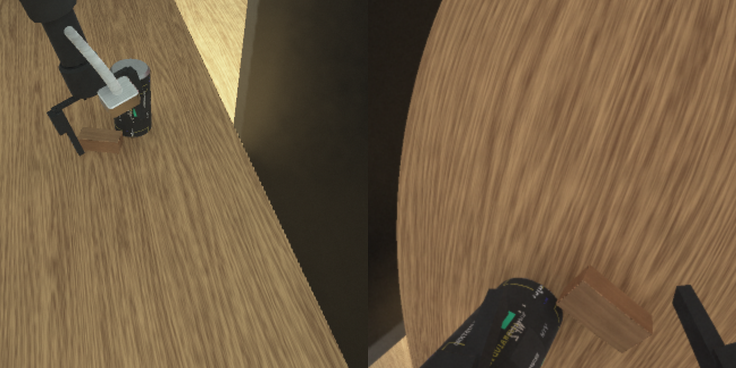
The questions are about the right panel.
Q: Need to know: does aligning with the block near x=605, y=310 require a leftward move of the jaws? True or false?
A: false
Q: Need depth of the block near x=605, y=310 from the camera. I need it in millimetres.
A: 169
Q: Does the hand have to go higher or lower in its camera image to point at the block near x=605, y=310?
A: down
